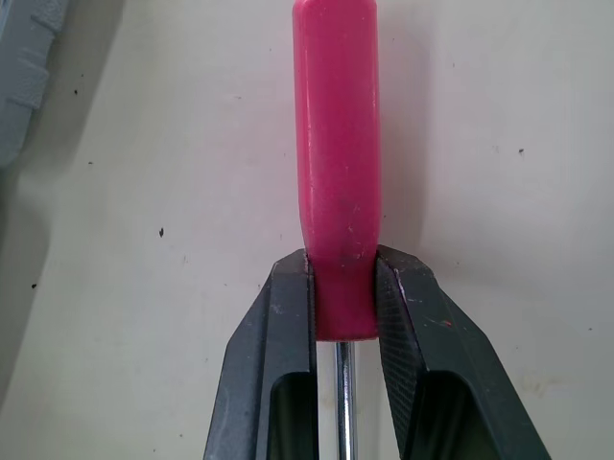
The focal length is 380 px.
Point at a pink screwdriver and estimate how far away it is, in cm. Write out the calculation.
Location: (332, 144)
Edges: (303, 230), (378, 228)
Size in the image = √((378 - 303)² + (230 - 228)²) = 75 px
Actual size ≈ 1.8 cm
Distance from the camera = focal length × actual size / size in the image = 380 × 1.8 / 75 = 9.1 cm
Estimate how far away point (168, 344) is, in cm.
12.1
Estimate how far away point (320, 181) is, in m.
0.087
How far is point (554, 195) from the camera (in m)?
0.098
